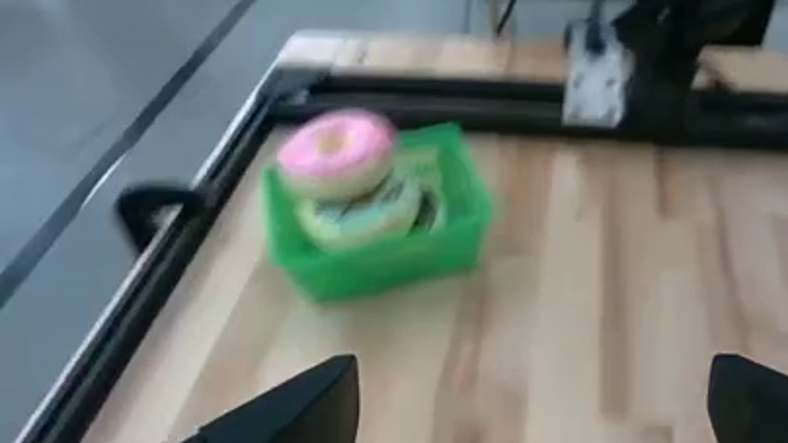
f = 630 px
How far does the basket seen at x=377, y=262 sit from the gripper fingertips in m? Tell me briefly. Answer: About 0.340 metres straight-line.
